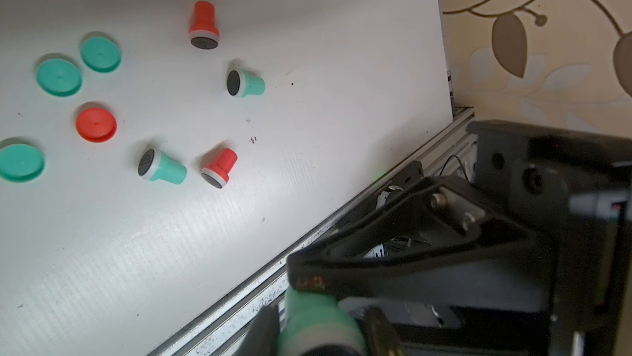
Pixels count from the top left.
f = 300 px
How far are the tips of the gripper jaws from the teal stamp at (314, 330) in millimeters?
22 millimetres
